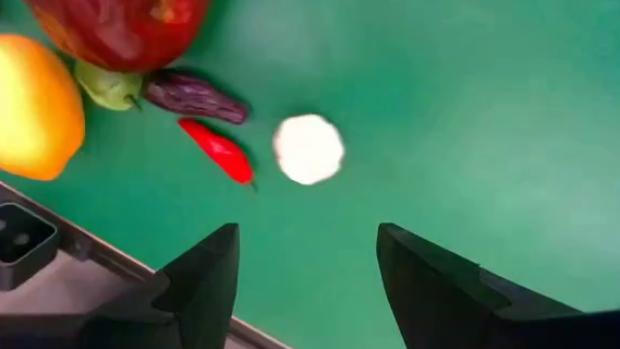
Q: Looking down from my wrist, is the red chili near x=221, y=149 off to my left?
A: Yes
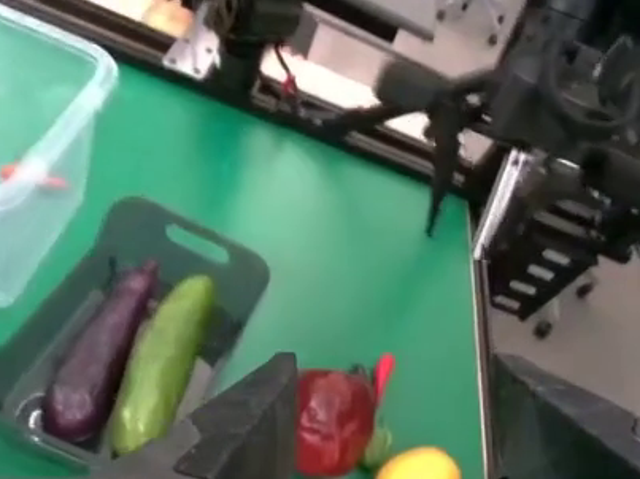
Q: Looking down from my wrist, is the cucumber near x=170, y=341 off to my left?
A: Yes
